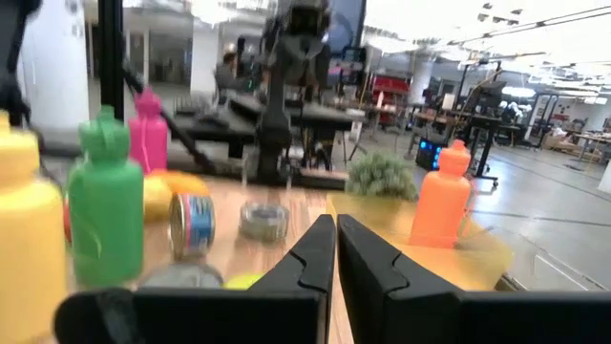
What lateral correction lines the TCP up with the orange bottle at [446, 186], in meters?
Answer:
0.212 to the right
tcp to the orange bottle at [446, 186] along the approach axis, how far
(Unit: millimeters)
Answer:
360
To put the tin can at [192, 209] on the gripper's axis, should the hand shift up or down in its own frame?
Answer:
down
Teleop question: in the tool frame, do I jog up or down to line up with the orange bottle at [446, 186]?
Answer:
down
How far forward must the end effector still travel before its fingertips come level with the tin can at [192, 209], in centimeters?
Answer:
27.0
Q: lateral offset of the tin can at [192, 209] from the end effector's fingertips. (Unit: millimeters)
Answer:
160 to the left
